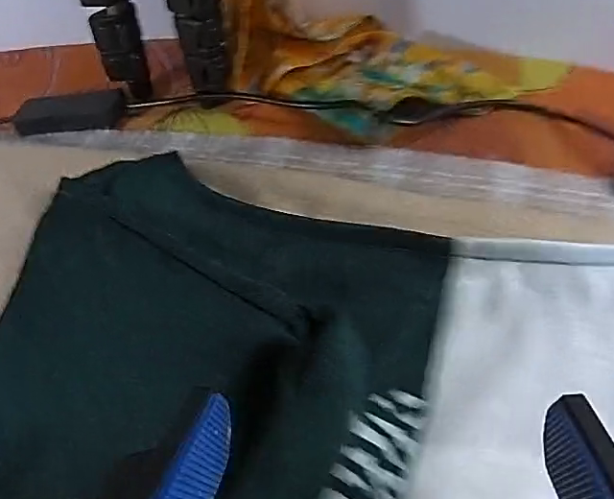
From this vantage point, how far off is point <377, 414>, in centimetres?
16 cm
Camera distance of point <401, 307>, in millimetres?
172 mm
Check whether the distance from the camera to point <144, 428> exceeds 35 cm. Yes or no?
no
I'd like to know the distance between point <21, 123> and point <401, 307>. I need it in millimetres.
217 mm
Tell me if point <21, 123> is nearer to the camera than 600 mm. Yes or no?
yes
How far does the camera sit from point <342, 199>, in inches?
8 in
